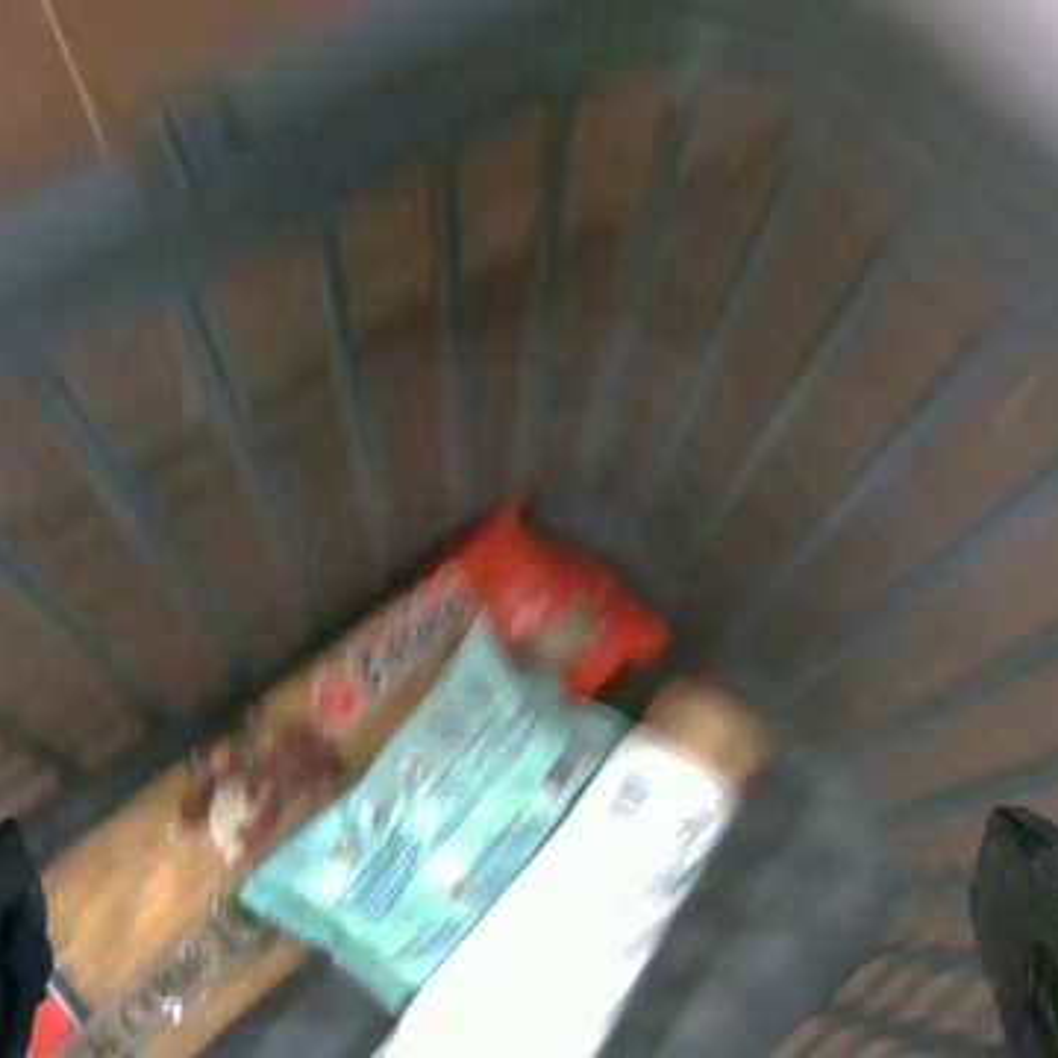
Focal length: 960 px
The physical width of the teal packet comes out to 7 cm.
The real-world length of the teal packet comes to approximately 13 cm.
